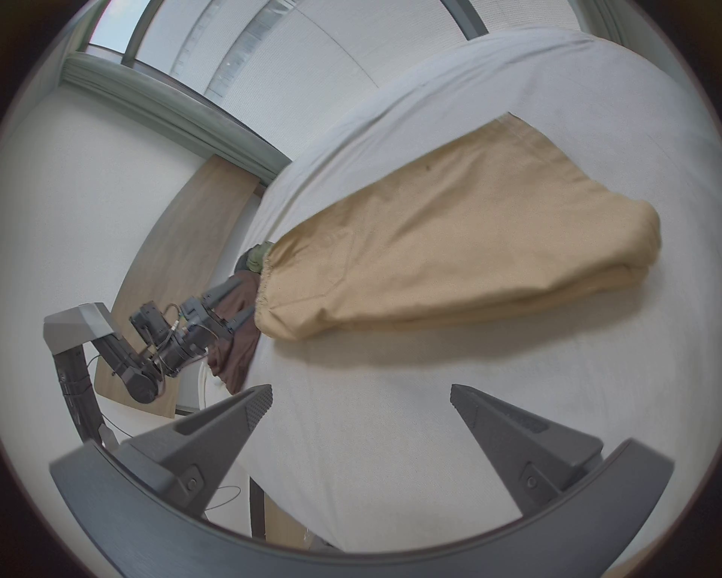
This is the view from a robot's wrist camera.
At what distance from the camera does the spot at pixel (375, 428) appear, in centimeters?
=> 16.1 cm.
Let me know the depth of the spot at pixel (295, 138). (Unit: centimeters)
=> 104.4 cm.
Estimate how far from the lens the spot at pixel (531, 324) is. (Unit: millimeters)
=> 112 mm.
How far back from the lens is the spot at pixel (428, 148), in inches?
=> 10.1 in.
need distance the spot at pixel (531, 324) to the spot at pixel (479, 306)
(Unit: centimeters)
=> 4.5 cm.
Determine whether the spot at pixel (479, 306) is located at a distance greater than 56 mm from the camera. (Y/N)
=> Y.
